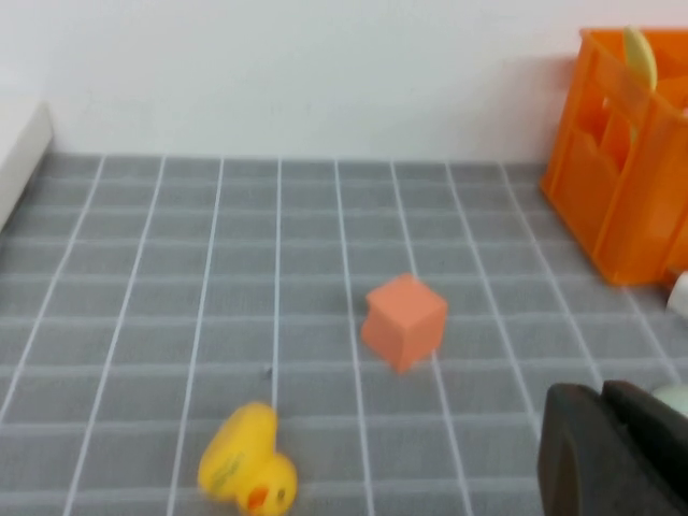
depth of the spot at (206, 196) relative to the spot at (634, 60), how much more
It's 0.10 metres deeper.
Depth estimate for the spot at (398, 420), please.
Maybe 0.38 metres.
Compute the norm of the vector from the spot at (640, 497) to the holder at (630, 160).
Straight line: 0.41 metres.
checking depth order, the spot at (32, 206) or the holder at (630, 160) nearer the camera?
The closer one is the holder at (630, 160).
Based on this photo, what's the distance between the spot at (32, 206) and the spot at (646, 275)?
approx 0.46 metres
